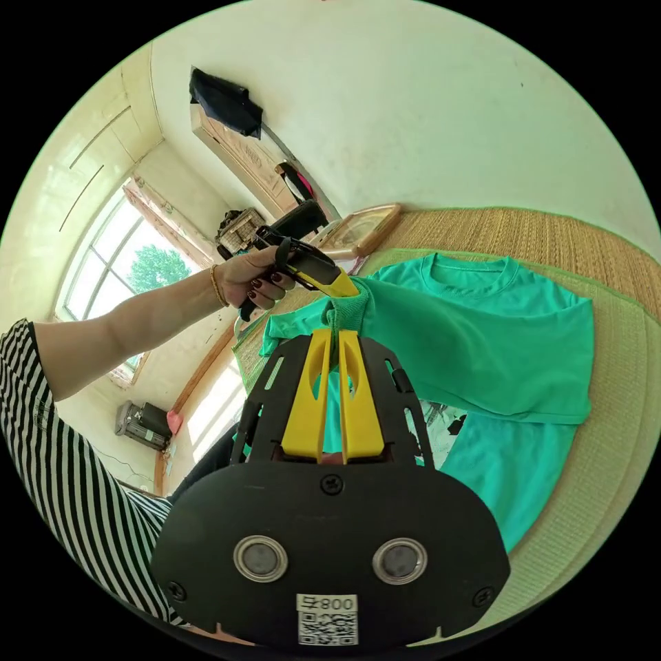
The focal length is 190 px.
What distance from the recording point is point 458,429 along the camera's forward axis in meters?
0.21

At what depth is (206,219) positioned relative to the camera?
1935mm

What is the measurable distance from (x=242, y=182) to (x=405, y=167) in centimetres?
155.7

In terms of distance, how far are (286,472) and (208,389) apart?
8.874 ft

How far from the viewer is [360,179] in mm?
663

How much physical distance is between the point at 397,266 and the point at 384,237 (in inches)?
8.93

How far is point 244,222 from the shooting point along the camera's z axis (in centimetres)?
160.5

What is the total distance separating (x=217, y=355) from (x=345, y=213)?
8.642 ft

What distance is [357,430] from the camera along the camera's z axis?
0.06 m

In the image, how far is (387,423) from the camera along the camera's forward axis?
0.07m

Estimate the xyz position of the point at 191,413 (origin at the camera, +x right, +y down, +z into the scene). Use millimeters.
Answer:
(-1941, 1074, 2122)

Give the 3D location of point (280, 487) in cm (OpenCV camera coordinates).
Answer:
(-1.4, 4.2, 4.3)

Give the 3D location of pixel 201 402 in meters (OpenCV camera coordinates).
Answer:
(-1.710, 0.872, 2.095)

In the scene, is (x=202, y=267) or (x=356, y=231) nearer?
(x=356, y=231)

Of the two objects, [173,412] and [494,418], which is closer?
[494,418]

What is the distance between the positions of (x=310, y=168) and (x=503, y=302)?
3.381 feet

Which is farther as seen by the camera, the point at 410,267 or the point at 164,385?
the point at 164,385

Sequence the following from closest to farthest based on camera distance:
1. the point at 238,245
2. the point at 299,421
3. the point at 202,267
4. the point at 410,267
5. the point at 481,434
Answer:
1. the point at 299,421
2. the point at 481,434
3. the point at 410,267
4. the point at 238,245
5. the point at 202,267

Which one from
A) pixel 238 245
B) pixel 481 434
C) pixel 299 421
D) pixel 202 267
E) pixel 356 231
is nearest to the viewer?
pixel 299 421

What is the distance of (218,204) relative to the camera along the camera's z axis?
193.7cm

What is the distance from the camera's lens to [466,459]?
179mm

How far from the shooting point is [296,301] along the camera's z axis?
0.73 metres

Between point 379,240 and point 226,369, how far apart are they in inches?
86.72
